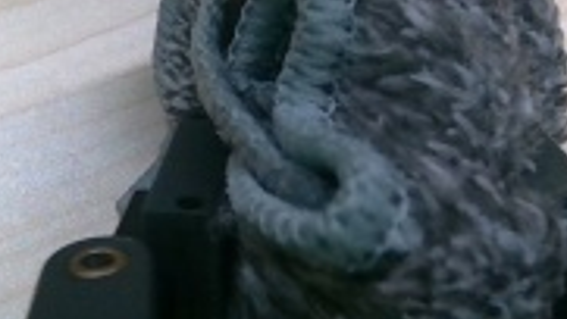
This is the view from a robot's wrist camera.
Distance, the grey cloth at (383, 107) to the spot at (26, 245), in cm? ~8.2 cm
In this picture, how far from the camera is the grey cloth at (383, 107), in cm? ~7.2 cm
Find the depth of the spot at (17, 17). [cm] ~14.4 cm
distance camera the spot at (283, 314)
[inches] ~2.9 in
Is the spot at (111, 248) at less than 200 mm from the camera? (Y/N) Y
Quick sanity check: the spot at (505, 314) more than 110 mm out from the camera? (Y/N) N
